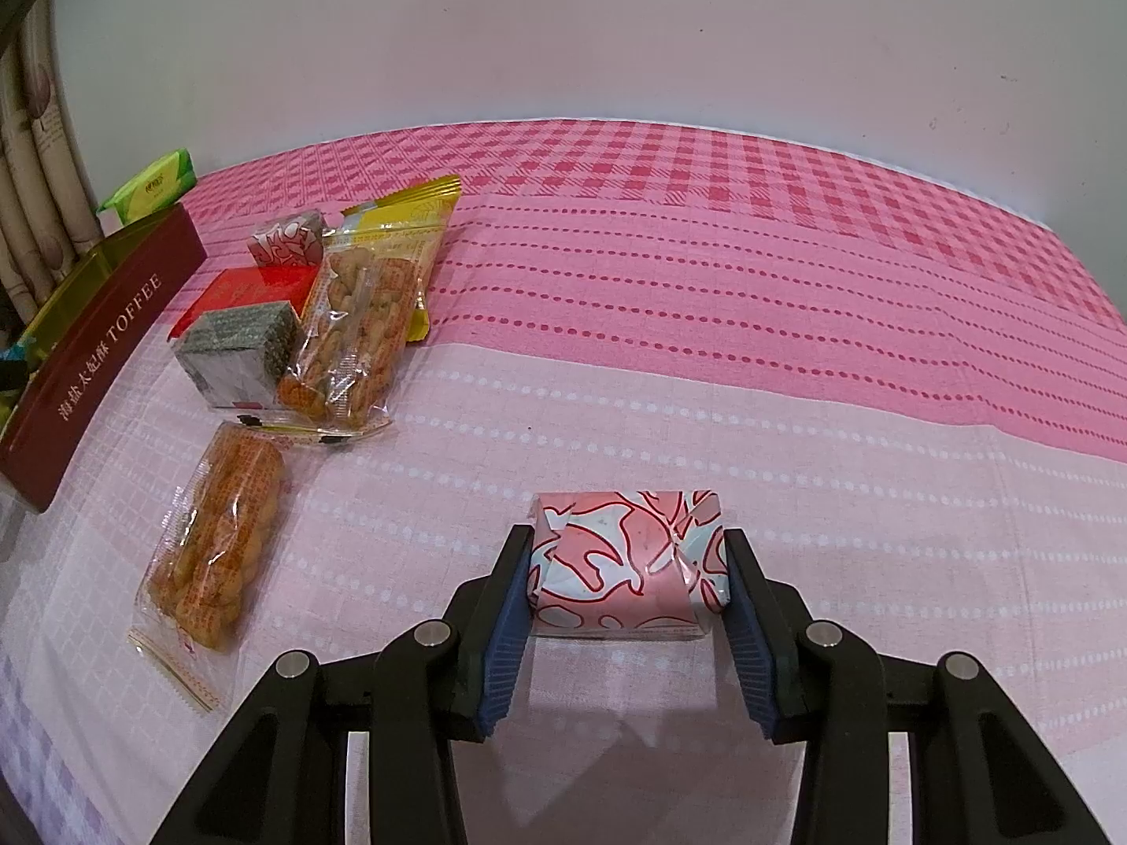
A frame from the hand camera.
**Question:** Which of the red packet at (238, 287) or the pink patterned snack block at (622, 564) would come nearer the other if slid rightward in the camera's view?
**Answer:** the red packet

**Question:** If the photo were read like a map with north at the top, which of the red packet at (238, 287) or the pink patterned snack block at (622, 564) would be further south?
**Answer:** the pink patterned snack block

